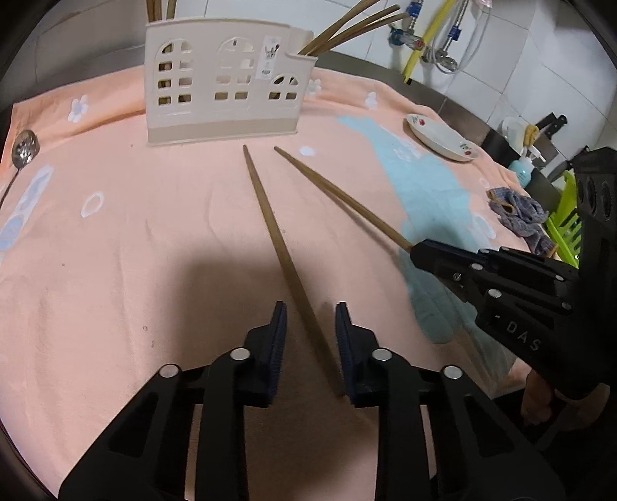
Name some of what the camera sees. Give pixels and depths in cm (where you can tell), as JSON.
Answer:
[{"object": "grey rag", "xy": [521, 218]}, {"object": "slotted metal spoon", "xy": [24, 148]}, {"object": "white floral dish", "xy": [444, 139], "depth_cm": 46.4}, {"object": "cream utensil holder", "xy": [228, 83], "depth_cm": 18.8}]

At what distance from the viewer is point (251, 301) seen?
0.132 meters

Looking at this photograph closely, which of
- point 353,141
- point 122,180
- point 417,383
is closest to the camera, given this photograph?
point 417,383

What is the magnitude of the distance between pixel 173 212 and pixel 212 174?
0.182 ft

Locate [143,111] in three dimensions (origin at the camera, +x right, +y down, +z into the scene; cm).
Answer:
(-25.0, -20.6, 24.3)

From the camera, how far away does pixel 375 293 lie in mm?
158

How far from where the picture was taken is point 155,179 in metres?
0.172

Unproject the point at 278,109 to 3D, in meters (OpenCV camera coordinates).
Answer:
(-0.039, -0.164, 0.244)

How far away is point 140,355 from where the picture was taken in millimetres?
92

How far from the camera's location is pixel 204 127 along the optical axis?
21.7 centimetres

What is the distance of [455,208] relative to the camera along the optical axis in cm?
27.5

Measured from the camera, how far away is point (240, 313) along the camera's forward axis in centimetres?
12.5

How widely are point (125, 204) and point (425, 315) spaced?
9.89 inches

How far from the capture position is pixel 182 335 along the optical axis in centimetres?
10.8

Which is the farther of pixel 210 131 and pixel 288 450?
pixel 210 131

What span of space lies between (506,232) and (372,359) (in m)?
0.362

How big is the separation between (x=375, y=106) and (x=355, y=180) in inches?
12.83

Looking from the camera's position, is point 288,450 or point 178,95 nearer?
point 288,450
